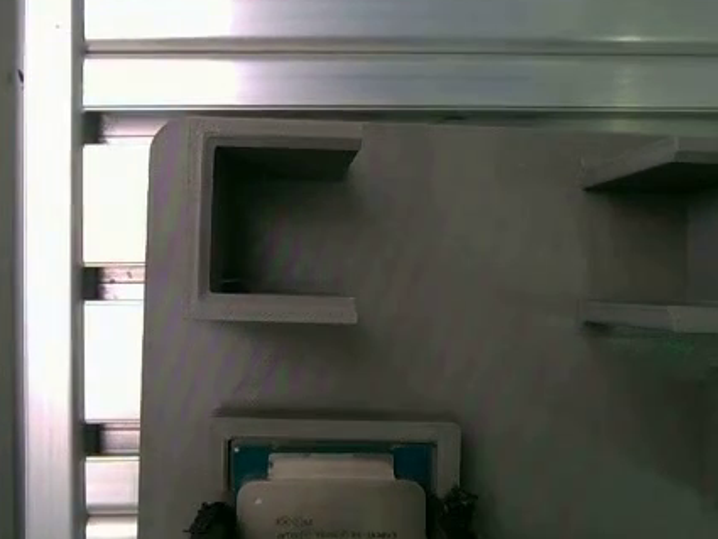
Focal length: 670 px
Estimate depth: point (173, 117). No need to be exact.
7 in.

Estimate depth: point (492, 78). No need to be exact.
7 in.

Estimate depth: point (164, 353). No need to be exact.
6 in.

Estimate depth: point (468, 136). No need to be exact.
7 in.

Estimate depth: point (615, 440). No need to be exact.
7 in.

